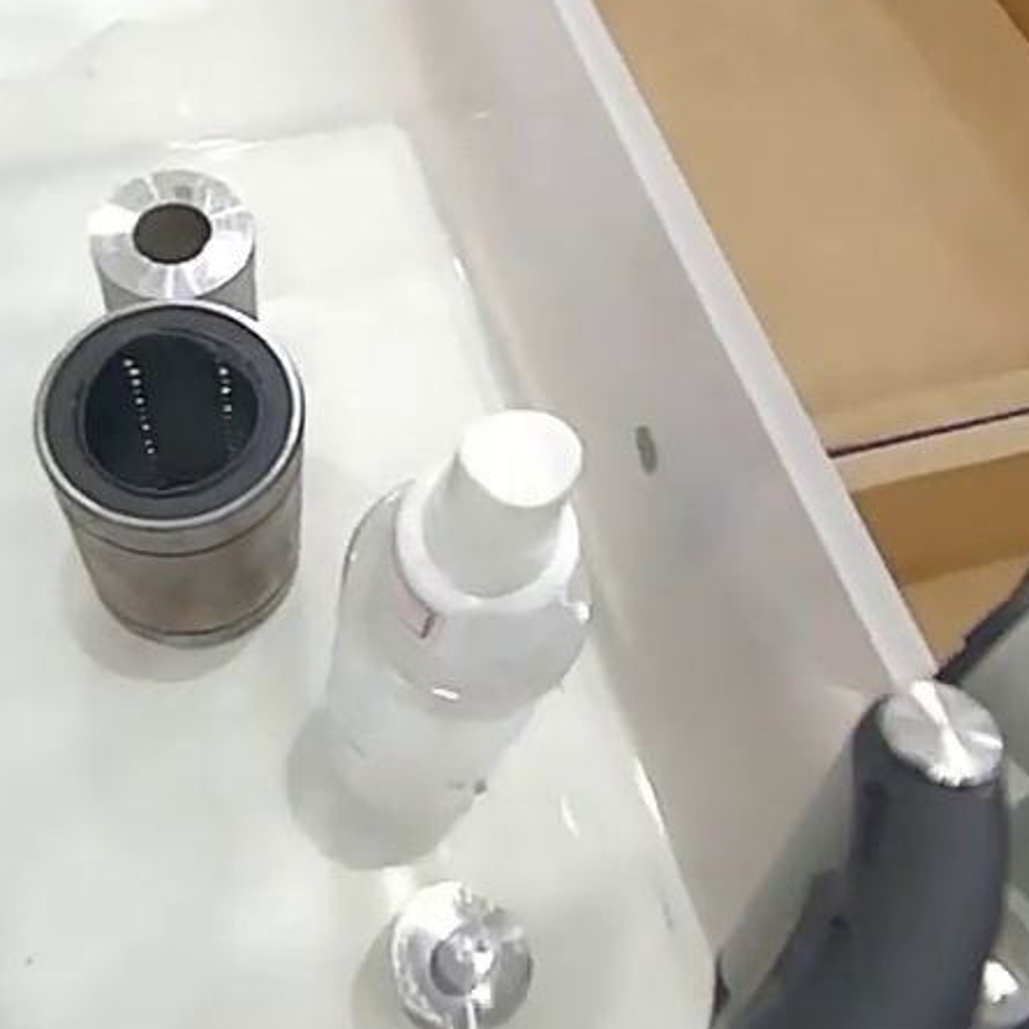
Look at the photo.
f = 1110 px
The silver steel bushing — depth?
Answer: 25.9 centimetres from the camera.
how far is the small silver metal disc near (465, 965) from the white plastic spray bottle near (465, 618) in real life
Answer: I get 11.8 centimetres.
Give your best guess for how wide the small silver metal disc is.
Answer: It's about 3.0 centimetres across.
